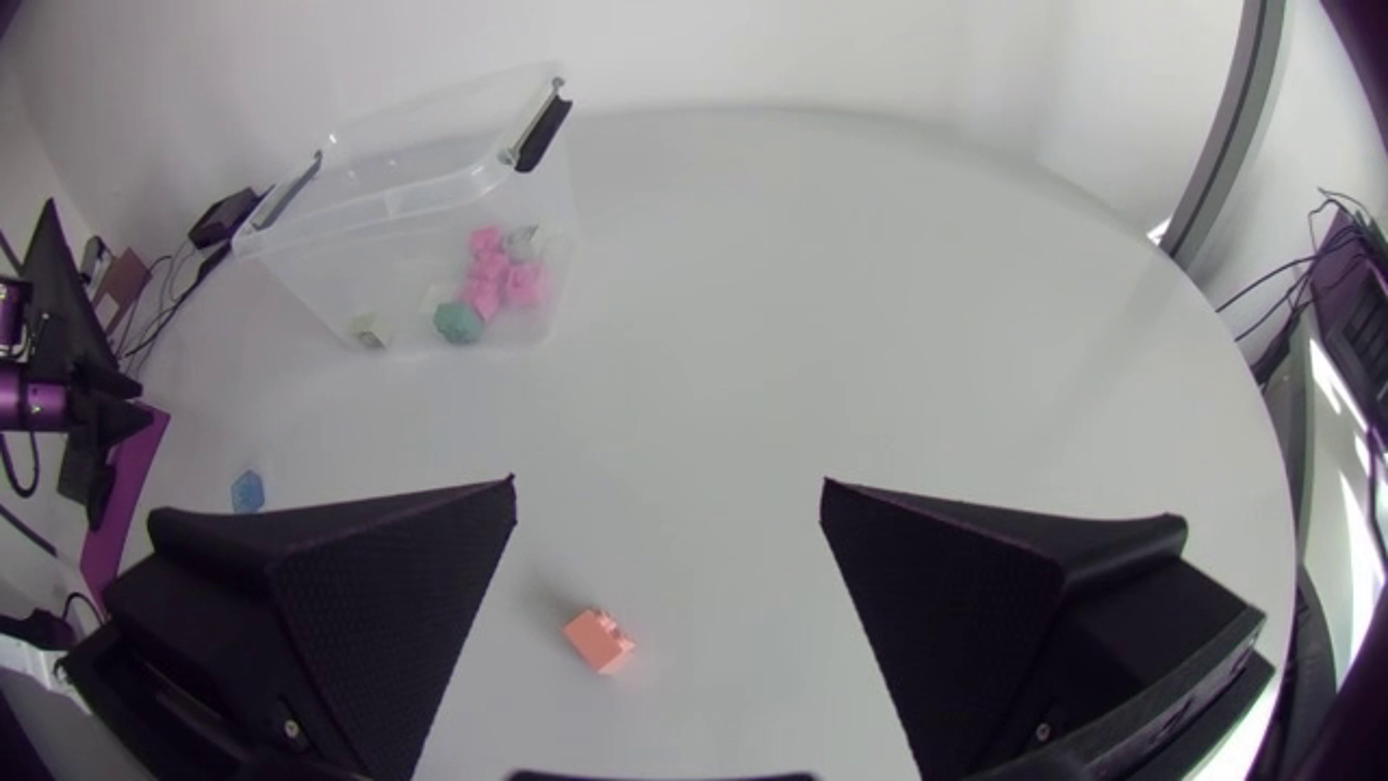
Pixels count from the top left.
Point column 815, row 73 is 5 cm above the work surface.
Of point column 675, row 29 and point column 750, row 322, point column 750, row 322 is lower.
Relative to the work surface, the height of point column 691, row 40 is 10 cm.
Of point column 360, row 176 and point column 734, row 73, point column 360, row 176 is higher.
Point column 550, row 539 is 0 cm above the work surface.
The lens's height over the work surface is 29 cm.
